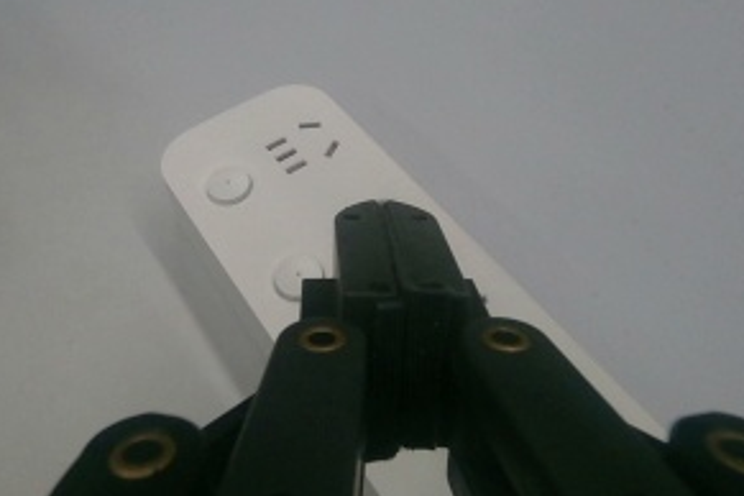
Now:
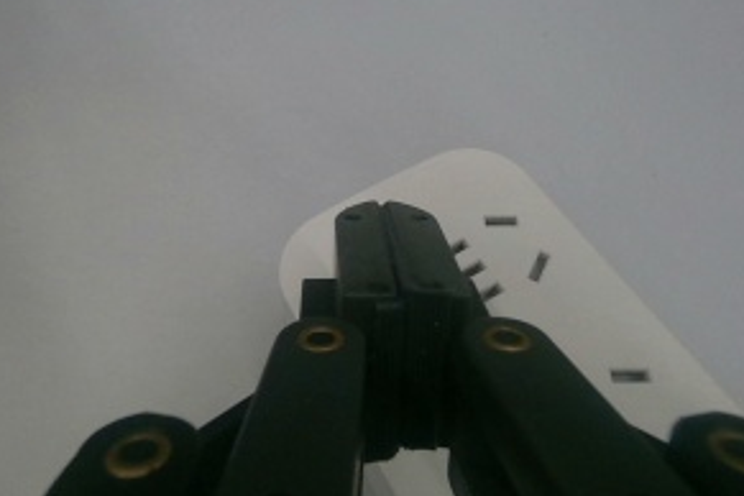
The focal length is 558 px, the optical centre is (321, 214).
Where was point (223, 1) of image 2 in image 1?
[134, 14]
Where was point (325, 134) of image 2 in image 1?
[211, 99]
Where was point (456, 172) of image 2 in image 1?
[283, 100]
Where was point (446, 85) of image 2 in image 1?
[300, 61]
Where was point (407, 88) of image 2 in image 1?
[272, 65]
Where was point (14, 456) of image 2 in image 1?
out of view
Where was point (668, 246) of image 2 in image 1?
[450, 152]
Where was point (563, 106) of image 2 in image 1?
[384, 69]
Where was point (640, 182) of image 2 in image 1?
[434, 114]
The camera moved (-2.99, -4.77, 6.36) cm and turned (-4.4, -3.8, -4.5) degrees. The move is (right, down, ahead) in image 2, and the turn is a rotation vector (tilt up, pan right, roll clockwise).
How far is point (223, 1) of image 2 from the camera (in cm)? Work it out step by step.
In image 1: (134, 14)
Lens distortion: small
Corrected for the turn = (134, 14) rotated by (4.4, 3.8, 4.5) degrees = (187, -44)
Disparity in y = -44 - 1 = -45 px
Pixels from centre = -44 - 214 = -258 px
Depth = (focal length · move down - pixels from centre · move ahead) / disparity = (558 · (-4.77) - (-258) · 6.36) / (-45) = (-2661.66 - (-1640.88)) / (-45) = -1020.78 / (-45) = 22.7 cm
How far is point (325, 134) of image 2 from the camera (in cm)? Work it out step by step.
In image 1: (211, 99)
Lens distortion: small
Corrected for the turn = (211, 99) rotated by (4.4, 3.8, 4.5) degrees = (258, 48)
Disparity in y = 48 - 134 = -86 px
Pixels from centre = 48 - 214 = -166 px
Depth = (focal length · move down - pixels from centre · move ahead) / disparity = (558 · (-4.77) - (-166) · 6.36) / (-86) = (-2661.66 - (-1055.76)) / (-86) = -1605.9 / (-86) = 18.7 cm
